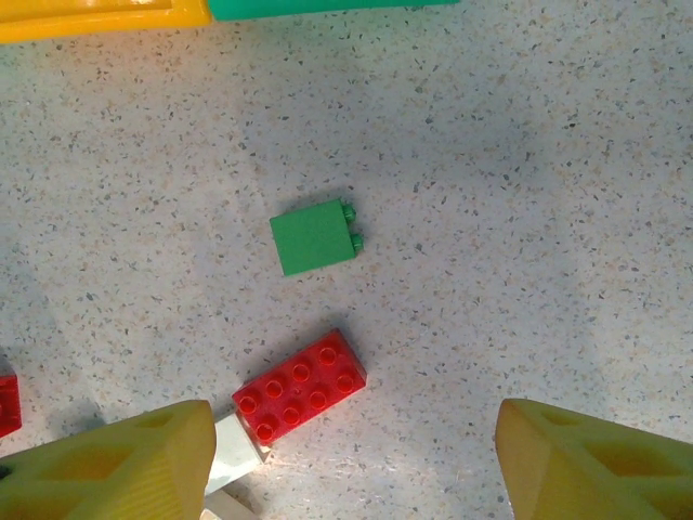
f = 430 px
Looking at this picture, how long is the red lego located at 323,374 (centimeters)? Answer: 6.5 centimetres.
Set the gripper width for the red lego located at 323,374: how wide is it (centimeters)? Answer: 3.1 centimetres.
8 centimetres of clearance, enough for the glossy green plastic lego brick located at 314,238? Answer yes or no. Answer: Yes.
